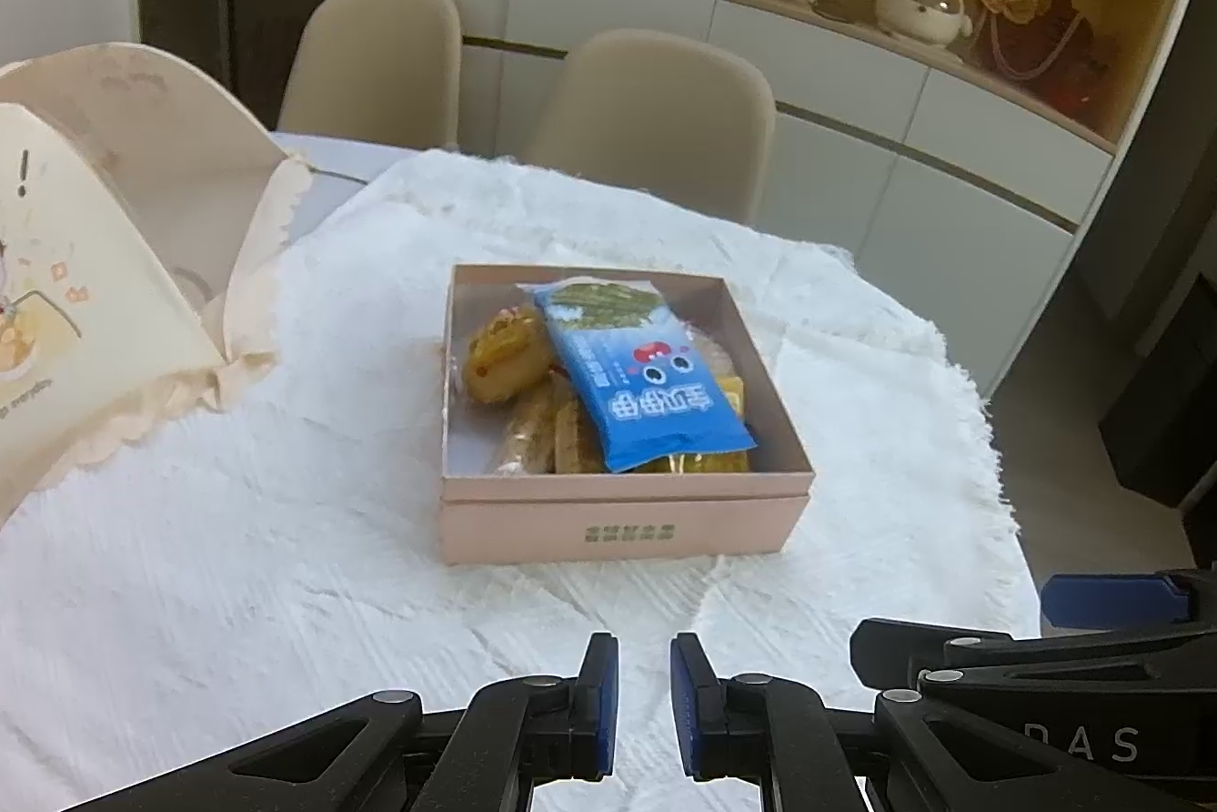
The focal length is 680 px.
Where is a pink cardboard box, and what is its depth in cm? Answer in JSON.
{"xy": [621, 526], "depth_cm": 35.2}
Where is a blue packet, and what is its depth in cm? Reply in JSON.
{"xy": [638, 381], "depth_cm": 35.8}
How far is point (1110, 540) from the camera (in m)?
1.612
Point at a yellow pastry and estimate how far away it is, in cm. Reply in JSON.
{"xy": [501, 352], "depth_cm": 39.8}
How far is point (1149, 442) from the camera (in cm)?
168.9
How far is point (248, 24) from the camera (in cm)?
123.3
